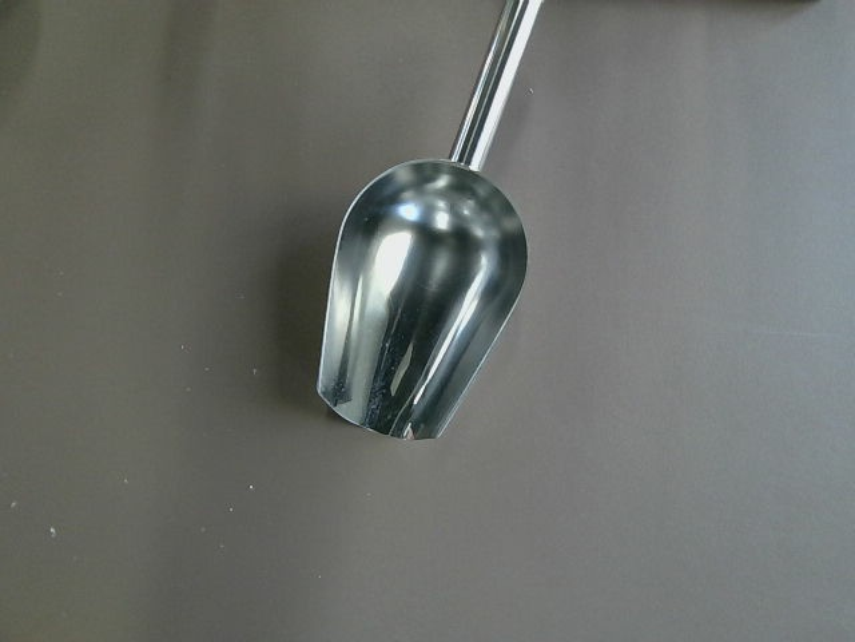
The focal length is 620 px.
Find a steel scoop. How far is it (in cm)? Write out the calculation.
Pixel: (429, 266)
Edges: (357, 197), (522, 229)
Size in the image = sqrt((522 - 357)**2 + (229 - 197)**2) = 168 px
Real size ~ 8.4 cm
Distance from the camera = focal length * real size / size in the image = 620 * 8.4 / 168 = 31.0 cm
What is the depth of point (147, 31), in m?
0.365
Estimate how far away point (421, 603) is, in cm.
33.3
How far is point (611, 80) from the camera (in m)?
0.356
